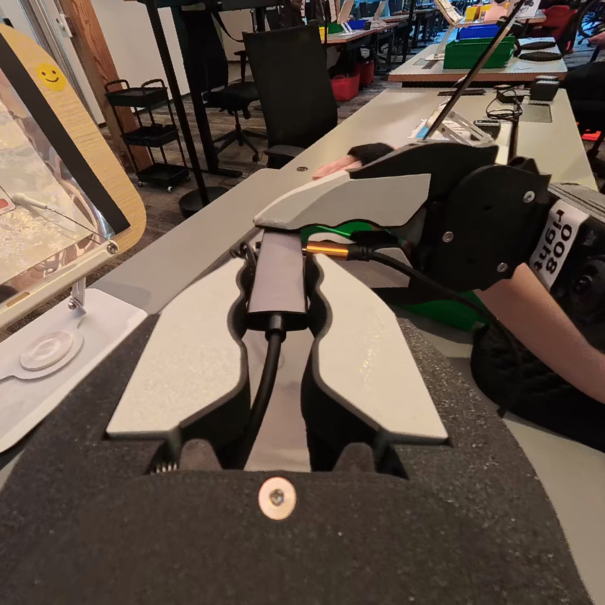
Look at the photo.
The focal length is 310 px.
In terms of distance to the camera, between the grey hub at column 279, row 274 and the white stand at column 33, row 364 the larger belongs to the white stand.
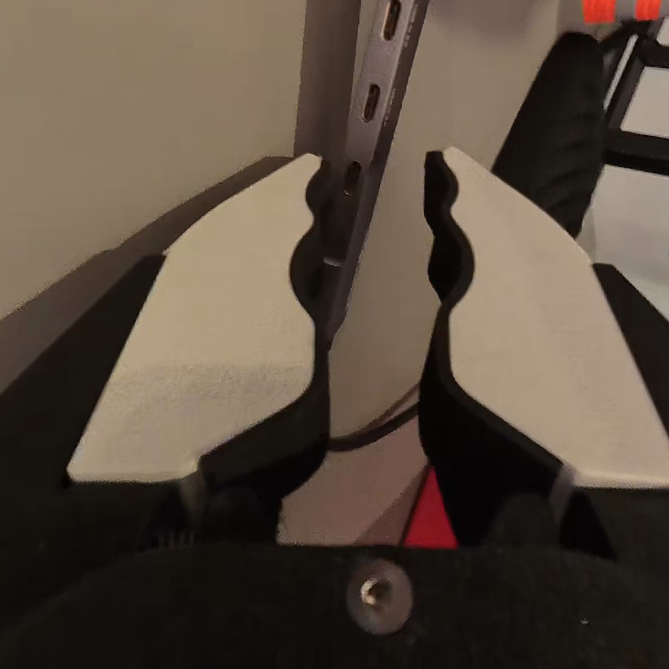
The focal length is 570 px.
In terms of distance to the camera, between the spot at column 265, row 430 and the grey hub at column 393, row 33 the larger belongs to the grey hub at column 393, row 33.
